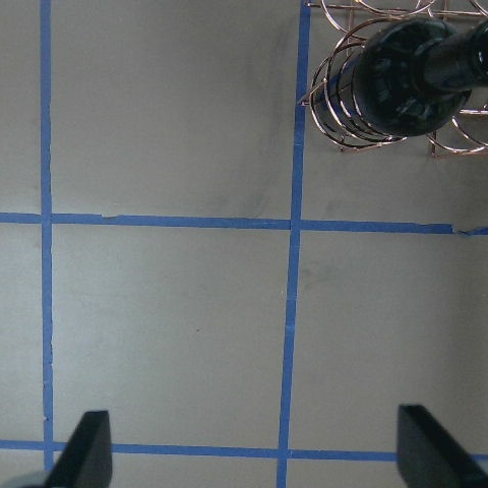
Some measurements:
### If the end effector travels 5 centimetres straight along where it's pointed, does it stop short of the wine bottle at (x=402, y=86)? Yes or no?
Yes

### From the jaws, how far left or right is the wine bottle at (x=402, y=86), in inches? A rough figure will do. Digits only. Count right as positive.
+4

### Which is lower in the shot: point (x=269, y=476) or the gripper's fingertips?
Point (x=269, y=476)

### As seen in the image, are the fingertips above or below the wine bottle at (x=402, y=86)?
Below

